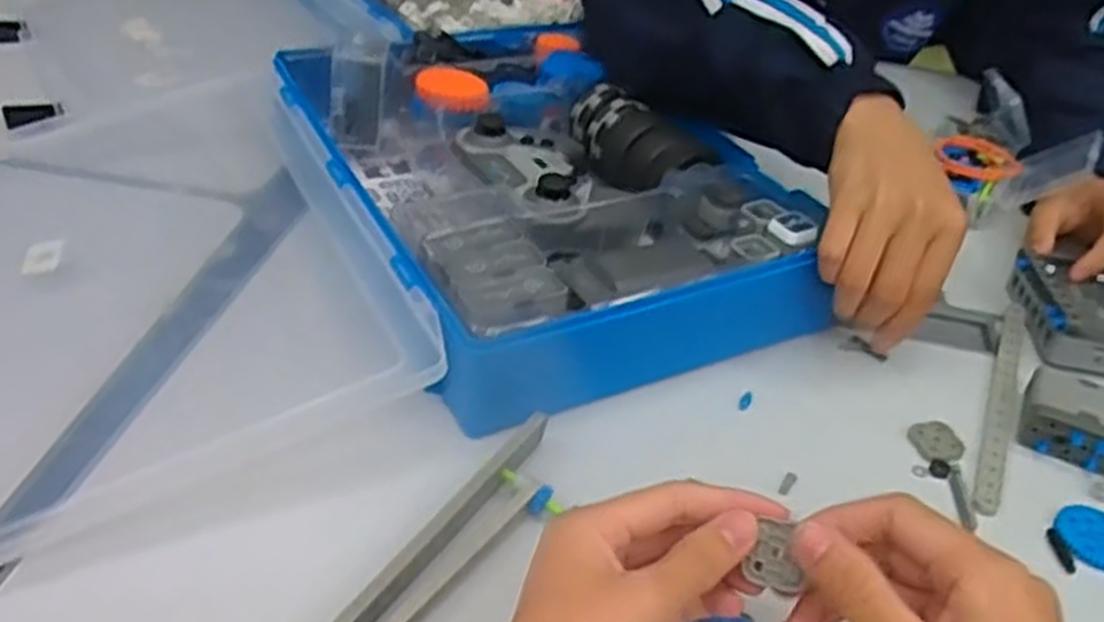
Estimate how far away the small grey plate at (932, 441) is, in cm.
50.2
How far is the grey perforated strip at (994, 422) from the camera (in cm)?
53.5
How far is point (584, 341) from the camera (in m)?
0.582
